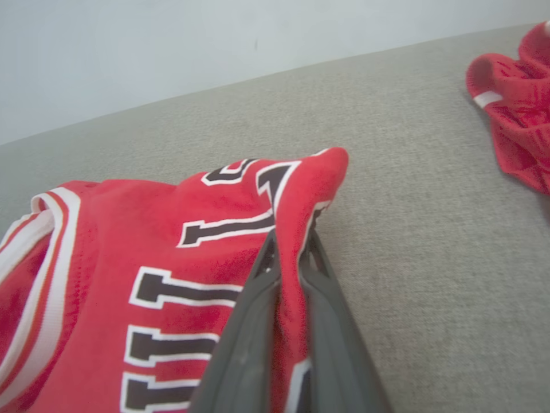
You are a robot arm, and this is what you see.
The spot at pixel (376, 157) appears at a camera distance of 7 inches.
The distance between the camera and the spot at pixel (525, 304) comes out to 4 inches.
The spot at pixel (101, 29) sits 20 inches from the camera.
